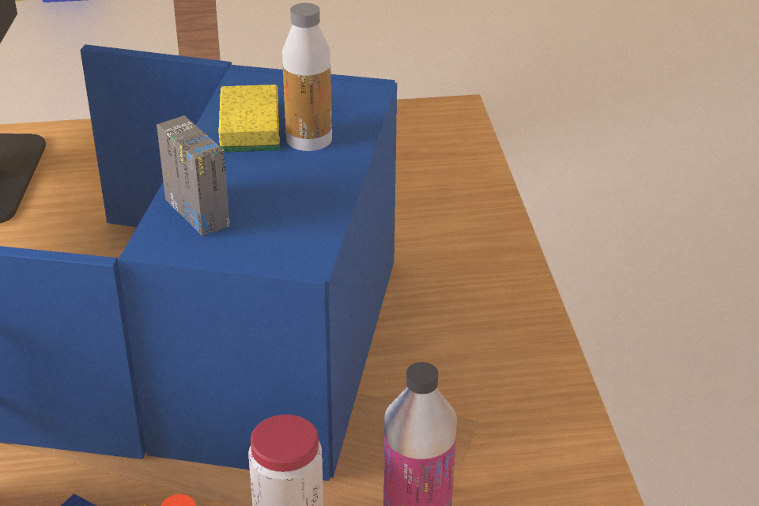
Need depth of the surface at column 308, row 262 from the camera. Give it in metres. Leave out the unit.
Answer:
1.18
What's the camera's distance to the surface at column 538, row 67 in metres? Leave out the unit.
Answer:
3.69
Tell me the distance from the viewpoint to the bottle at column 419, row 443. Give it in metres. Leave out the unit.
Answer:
1.16
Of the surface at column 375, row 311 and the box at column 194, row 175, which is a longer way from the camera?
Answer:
surface at column 375, row 311
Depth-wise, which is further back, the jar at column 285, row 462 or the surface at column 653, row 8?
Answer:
surface at column 653, row 8
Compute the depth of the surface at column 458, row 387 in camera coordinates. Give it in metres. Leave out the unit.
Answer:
1.42
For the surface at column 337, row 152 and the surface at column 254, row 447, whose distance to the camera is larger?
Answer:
surface at column 337, row 152
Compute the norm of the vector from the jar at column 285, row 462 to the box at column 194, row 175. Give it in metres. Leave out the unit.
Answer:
0.28
